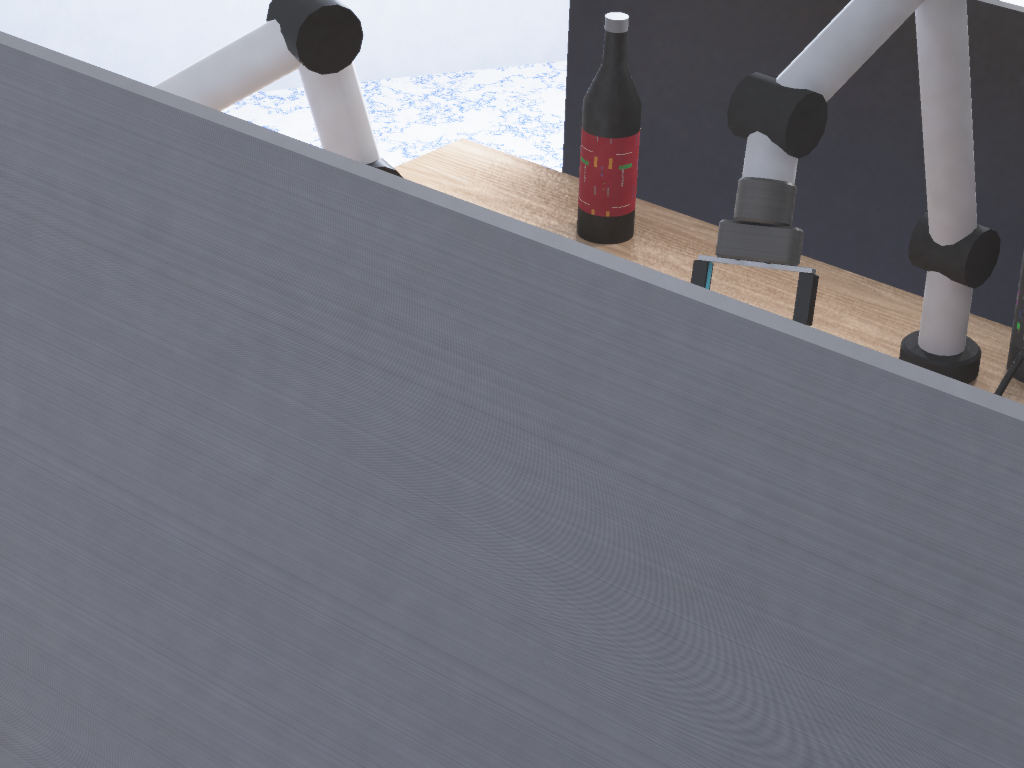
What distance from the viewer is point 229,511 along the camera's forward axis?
79.56 inches

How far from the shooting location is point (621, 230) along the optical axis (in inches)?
119.53

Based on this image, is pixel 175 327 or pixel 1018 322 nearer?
pixel 175 327

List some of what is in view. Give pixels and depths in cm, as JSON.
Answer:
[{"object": "bottle", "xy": [610, 144], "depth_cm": 297.3}]

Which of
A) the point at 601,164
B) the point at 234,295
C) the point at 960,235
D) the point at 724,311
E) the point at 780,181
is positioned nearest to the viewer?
the point at 724,311

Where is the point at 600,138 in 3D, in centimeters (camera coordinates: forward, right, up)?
(297.2, 11.4, 31.6)

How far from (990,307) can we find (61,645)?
1468 mm

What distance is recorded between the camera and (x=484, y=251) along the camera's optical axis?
5.598ft

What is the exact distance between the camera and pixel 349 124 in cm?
261.8

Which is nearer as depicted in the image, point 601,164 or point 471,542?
point 471,542

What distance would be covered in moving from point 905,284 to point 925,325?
1.820ft

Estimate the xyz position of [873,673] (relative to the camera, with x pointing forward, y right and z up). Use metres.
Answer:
(1.607, 0.251, -0.201)

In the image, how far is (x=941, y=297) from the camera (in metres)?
2.68

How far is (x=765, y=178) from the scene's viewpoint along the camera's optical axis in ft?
7.90

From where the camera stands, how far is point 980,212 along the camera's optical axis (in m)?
3.13

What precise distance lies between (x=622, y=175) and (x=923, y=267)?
1.572 feet

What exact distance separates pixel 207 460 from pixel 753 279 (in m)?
1.12

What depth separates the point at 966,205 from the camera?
2607mm
